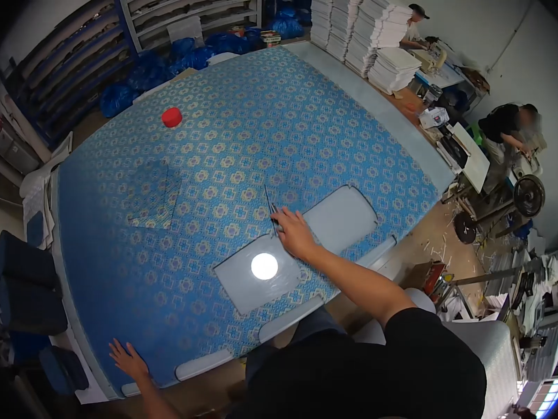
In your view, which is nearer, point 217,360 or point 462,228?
point 217,360

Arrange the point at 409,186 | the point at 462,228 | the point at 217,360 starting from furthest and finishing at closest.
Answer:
the point at 462,228 → the point at 409,186 → the point at 217,360

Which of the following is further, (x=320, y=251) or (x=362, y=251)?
(x=362, y=251)

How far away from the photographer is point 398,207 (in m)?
0.659

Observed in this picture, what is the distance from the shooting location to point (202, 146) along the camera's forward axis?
0.727m

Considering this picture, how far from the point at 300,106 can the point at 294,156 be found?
0.840 feet

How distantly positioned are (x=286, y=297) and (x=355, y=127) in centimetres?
67.3

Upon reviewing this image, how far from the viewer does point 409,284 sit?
1209 millimetres

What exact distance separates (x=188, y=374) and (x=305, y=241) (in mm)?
557

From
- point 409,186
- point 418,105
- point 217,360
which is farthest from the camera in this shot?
point 418,105

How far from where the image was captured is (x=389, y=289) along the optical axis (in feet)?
1.276

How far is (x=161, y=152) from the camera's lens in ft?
2.358

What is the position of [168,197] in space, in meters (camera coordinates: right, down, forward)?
(-0.371, -0.037, 0.652)

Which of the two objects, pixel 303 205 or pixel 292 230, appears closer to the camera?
pixel 292 230

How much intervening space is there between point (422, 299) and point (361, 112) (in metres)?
1.135

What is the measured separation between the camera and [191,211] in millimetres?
640

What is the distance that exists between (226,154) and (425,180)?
764 mm

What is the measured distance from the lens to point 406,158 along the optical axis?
2.407ft

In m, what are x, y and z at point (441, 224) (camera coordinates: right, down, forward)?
(1.452, 0.141, 1.521)

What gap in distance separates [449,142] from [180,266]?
4.112 ft

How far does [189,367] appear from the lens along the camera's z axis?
1.560ft

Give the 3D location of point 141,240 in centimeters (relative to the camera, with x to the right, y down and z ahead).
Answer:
(-45.5, 10.3, 60.1)

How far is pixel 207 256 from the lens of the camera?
1.942ft
